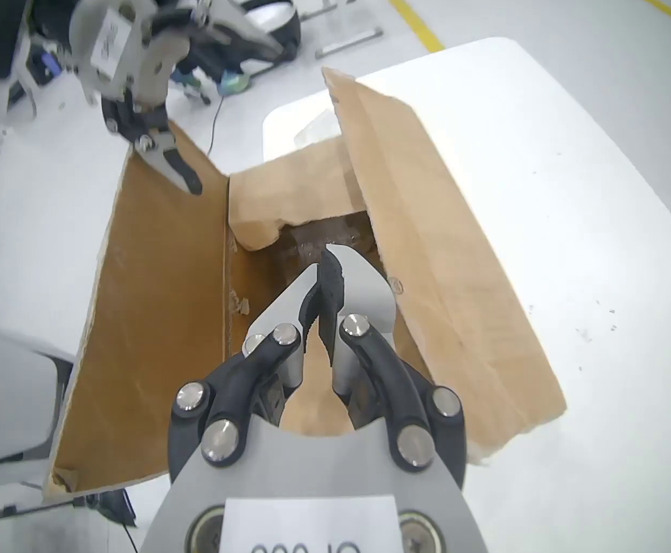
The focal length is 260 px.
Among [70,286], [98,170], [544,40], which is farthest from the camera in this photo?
[98,170]

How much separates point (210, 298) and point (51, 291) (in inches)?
79.29

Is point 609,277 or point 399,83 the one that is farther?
point 399,83

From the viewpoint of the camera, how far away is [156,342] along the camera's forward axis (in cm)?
18.2

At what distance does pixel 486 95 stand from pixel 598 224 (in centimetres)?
30.6

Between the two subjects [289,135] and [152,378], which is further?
[289,135]

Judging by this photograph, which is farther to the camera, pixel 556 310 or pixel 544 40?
pixel 544 40

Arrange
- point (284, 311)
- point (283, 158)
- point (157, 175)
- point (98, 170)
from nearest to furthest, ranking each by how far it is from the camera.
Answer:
point (284, 311)
point (157, 175)
point (283, 158)
point (98, 170)

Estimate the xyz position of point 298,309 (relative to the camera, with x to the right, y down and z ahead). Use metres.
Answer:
(-0.015, 0.013, 0.099)

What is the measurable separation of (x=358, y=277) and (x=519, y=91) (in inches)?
23.06

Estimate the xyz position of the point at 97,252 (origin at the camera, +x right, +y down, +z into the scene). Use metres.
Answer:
(-1.439, -0.140, 1.463)

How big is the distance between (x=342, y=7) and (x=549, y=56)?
1538 millimetres

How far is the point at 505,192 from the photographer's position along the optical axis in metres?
0.38

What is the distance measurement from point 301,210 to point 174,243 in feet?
0.40

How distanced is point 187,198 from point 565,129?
0.57 meters

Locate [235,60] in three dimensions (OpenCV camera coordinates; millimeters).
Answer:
(-661, -1425, 1577)

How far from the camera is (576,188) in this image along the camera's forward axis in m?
0.36

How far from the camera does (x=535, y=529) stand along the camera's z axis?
0.25m

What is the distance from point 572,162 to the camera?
0.37 metres

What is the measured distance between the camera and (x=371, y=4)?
1.74m

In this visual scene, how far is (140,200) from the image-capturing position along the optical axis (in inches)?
7.79

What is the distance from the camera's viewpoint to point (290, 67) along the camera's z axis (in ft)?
5.53

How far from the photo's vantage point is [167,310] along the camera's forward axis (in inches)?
7.76
